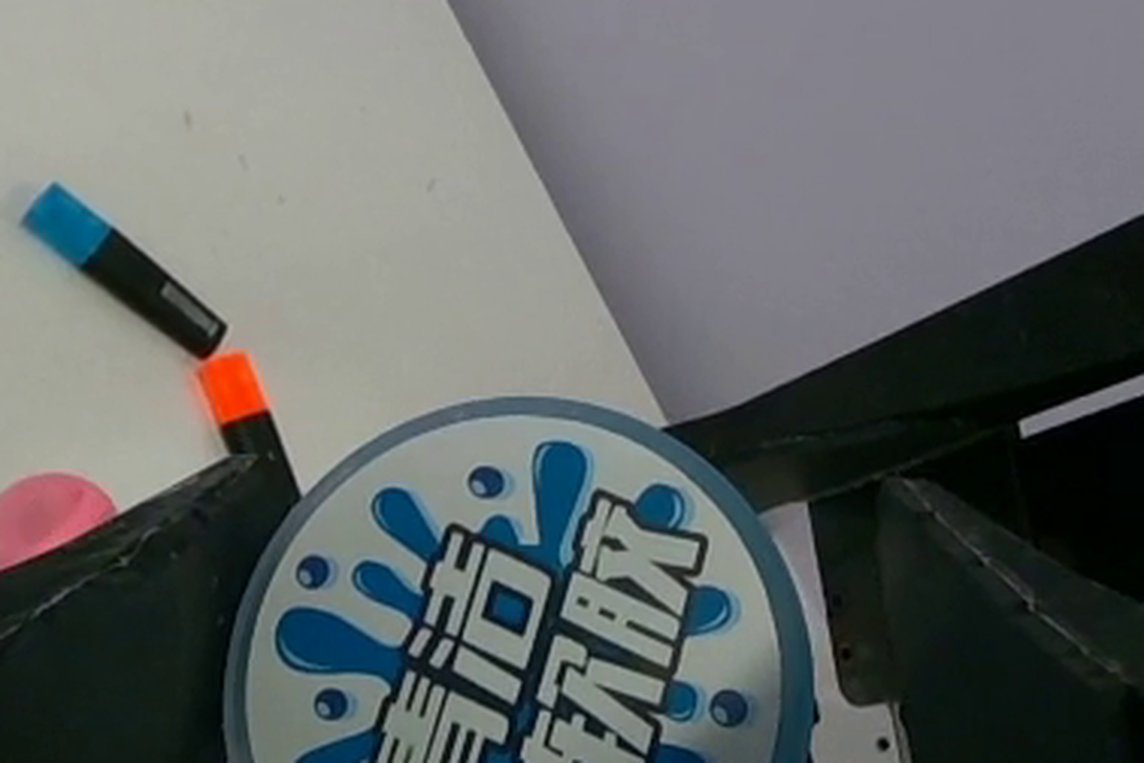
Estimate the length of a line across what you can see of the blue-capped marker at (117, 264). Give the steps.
Real size ≈ 10.4 cm
Edges: (35, 199), (217, 345)
Size in the image = sqrt((217 - 35)^2 + (345 - 199)^2) = 233 px
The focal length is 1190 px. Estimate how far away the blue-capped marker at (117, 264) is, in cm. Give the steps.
Depth = focal length * real size / size in the image = 1190 * 10.4 / 233 = 53.1 cm
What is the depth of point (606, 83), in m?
0.887
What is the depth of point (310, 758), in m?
0.122
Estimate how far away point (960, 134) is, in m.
0.783
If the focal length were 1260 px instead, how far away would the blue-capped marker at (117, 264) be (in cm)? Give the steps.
Depth = focal length * real size / size in the image = 1260 * 10.4 / 233 = 56.2 cm
